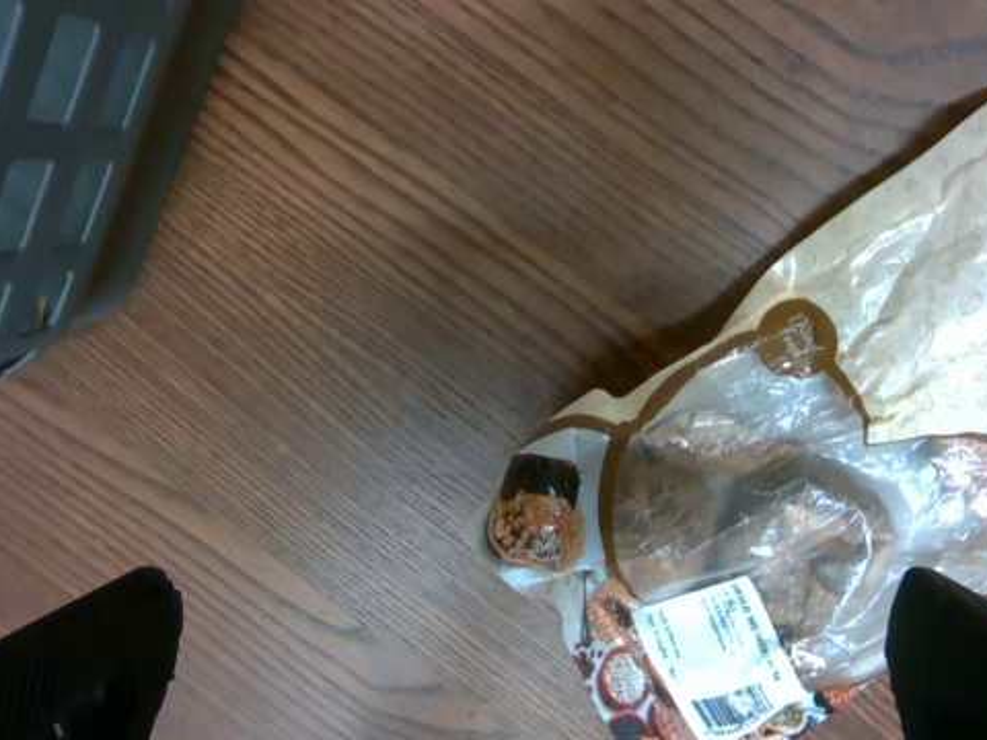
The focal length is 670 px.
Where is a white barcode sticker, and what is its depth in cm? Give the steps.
Location: (714, 650)
Edge pixels: (667, 684), (774, 632)
Size in the image = sqrt((774 - 667)^2 + (684 - 632)^2) = 119 px
Real size ≈ 3.8 cm
Depth = focal length * real size / size in the image = 670 * 3.8 / 119 = 21.4 cm
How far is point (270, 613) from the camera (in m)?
0.275
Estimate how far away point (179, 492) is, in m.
0.271
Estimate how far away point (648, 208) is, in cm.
21.2
